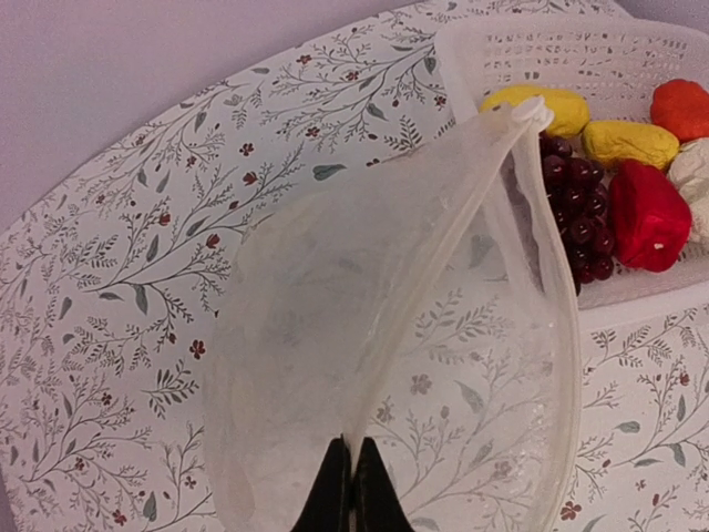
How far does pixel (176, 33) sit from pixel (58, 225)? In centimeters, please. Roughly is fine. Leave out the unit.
30

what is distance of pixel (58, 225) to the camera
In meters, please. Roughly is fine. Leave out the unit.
0.41

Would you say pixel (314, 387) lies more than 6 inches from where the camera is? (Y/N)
Y.

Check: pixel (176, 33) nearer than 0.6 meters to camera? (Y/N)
Y.

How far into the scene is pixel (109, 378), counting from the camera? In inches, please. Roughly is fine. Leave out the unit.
13

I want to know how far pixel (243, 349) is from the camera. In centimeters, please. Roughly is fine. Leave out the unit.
31

